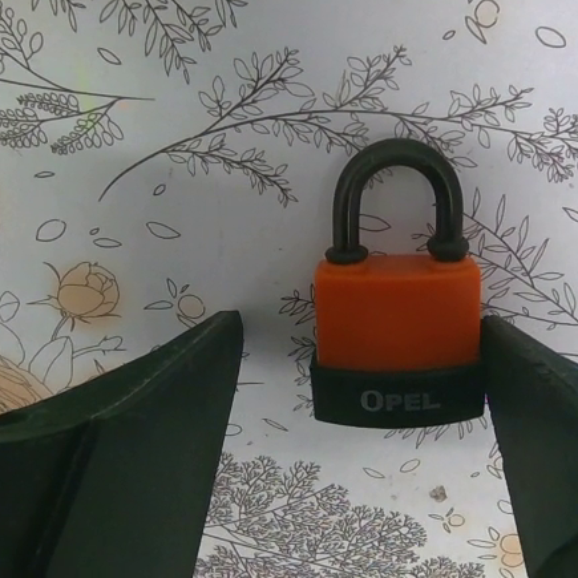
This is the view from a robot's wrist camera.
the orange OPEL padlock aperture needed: 4 cm
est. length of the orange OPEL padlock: 7 cm
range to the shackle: 13 cm
